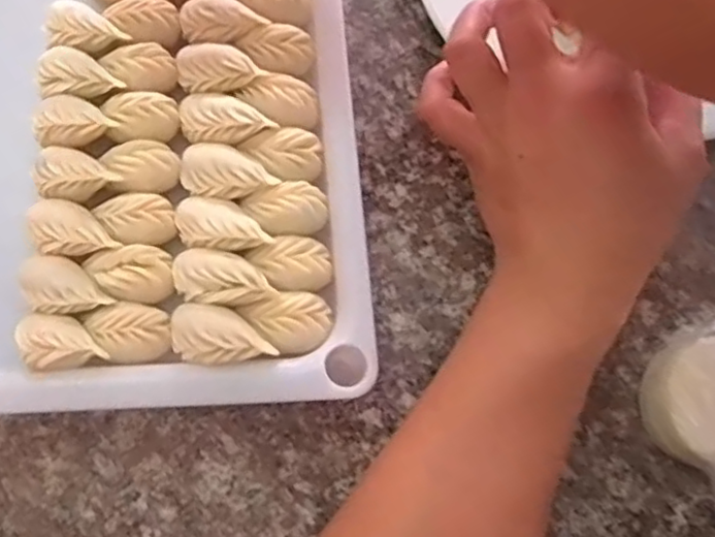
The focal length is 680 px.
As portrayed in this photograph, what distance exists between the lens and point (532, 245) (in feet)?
1.072

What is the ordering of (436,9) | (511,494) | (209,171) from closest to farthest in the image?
(511,494), (209,171), (436,9)

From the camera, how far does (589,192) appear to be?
0.321m

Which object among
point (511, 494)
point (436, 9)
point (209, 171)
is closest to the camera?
point (511, 494)

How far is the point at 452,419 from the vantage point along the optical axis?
302 mm

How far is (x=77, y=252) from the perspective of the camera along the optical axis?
0.313 m

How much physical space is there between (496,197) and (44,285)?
0.727 ft

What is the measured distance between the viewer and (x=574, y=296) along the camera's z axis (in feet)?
1.053

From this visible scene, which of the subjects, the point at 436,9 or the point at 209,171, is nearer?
the point at 209,171

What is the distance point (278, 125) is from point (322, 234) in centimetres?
6.0

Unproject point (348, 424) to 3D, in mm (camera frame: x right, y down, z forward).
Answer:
(-7, 79, 353)

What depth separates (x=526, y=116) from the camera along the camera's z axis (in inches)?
12.82

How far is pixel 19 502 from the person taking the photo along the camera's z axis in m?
0.324

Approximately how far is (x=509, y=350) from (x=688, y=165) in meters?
0.113

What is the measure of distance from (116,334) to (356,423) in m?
0.129

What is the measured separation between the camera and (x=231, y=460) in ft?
1.120

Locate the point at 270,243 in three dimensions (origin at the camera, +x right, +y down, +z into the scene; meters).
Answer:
(-0.043, -0.012, 0.326)

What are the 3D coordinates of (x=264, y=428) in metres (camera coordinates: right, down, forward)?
(-0.049, 0.081, 0.347)

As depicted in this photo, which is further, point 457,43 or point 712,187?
point 712,187

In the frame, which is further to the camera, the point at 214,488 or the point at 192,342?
the point at 214,488

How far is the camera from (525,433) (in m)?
0.303

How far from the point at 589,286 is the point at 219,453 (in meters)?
0.193

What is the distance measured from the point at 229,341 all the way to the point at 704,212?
271 millimetres
